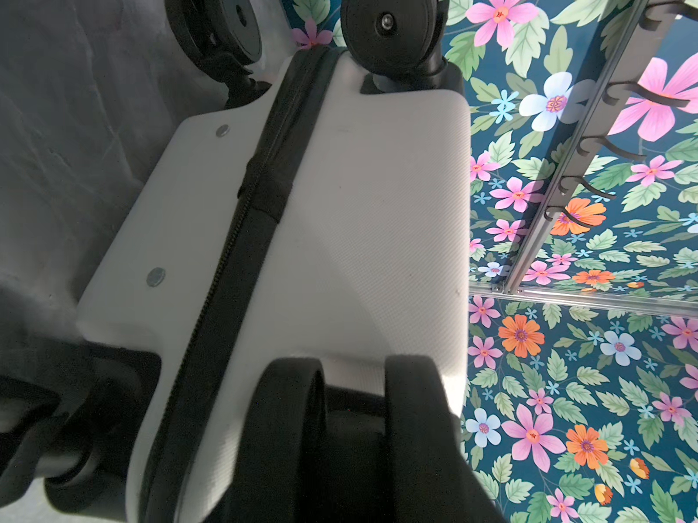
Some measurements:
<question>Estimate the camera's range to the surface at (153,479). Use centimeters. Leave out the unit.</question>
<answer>7.5</answer>
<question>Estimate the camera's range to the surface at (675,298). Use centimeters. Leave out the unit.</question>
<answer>71.7</answer>
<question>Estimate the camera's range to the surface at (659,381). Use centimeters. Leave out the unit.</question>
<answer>68.8</answer>
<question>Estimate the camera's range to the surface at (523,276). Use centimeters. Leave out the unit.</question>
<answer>75.5</answer>
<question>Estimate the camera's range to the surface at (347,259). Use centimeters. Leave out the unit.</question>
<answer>13.5</answer>
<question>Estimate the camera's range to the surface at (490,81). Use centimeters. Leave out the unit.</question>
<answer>40.9</answer>
